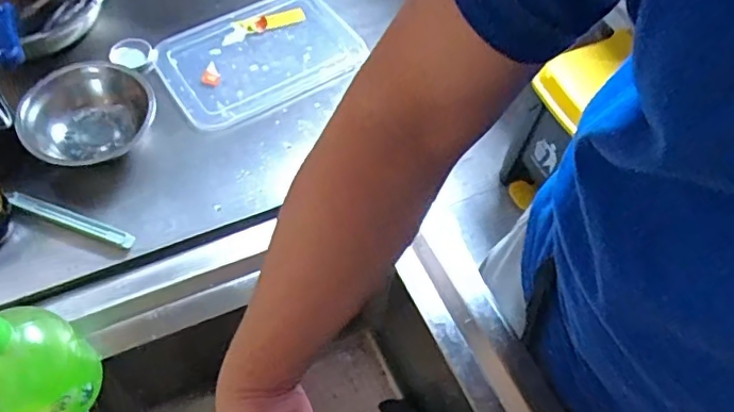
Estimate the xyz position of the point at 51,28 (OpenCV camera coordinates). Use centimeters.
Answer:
(-36.3, -20.4, 65.7)

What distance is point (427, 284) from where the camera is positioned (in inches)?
22.24

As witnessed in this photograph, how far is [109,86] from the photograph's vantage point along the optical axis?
61.4 cm

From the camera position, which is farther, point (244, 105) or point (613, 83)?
point (244, 105)

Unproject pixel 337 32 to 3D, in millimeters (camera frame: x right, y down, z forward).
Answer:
(-37, -208, 718)

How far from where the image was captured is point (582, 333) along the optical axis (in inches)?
16.25

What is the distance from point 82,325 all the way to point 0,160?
0.179 m

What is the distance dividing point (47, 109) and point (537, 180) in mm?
1163

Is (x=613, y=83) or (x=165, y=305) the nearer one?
(x=613, y=83)

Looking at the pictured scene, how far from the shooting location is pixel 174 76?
0.654m

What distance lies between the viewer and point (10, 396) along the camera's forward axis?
0.416 meters

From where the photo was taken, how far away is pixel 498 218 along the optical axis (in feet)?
4.821

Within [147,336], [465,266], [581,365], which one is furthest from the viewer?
[465,266]

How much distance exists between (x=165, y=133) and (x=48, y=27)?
0.671ft

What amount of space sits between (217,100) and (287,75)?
8.9cm

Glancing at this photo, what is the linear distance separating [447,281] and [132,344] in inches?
11.64

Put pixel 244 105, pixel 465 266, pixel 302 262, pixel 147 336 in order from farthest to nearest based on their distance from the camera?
pixel 465 266
pixel 244 105
pixel 147 336
pixel 302 262

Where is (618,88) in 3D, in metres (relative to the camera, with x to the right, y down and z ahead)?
(0.154, -0.072, 0.388)

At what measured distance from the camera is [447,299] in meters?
0.568

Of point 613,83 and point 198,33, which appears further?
point 198,33

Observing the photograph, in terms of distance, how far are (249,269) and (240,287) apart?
0.019 m

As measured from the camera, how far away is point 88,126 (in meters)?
0.615

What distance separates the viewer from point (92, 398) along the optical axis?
1.558 feet
